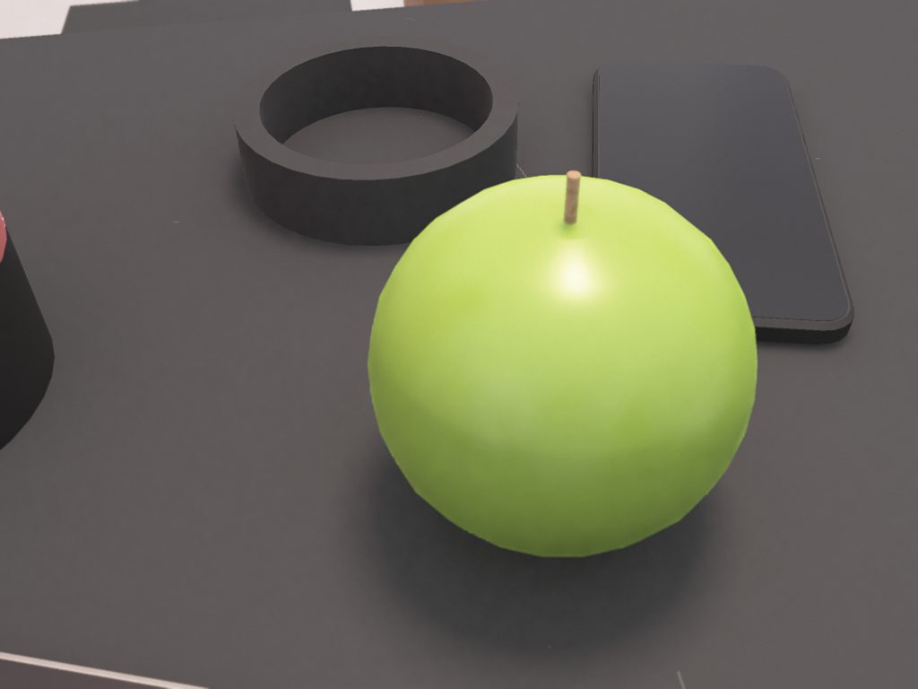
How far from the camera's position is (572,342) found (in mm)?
169

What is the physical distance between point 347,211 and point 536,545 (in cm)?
13.9

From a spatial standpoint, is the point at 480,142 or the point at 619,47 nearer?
the point at 480,142

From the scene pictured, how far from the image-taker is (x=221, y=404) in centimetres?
25.3

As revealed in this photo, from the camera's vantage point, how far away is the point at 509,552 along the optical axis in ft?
0.72

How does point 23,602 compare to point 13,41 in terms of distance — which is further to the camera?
point 13,41

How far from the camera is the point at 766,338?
0.27 meters

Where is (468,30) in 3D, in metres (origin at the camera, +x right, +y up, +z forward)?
(0.004, 0.131, 0.408)

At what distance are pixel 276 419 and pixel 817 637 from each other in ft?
0.45

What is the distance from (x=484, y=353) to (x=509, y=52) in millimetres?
250

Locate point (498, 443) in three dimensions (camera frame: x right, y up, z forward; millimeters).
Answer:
(7, -18, 173)

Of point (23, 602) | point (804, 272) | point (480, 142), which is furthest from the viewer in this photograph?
point (480, 142)

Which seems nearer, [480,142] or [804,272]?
[804,272]

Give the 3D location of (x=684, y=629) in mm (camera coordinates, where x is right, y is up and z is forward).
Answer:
(47, -59, 204)

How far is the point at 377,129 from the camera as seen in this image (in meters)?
0.35

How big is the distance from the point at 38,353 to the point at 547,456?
14.9 cm

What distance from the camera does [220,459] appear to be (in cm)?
23.9

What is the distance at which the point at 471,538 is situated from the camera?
0.22 metres

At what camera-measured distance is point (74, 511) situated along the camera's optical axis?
0.749 ft

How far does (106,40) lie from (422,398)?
0.30 metres

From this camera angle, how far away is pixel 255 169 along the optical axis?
0.30 meters

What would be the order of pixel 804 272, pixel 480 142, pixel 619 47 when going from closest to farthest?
pixel 804 272 < pixel 480 142 < pixel 619 47

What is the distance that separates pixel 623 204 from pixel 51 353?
16.3 cm
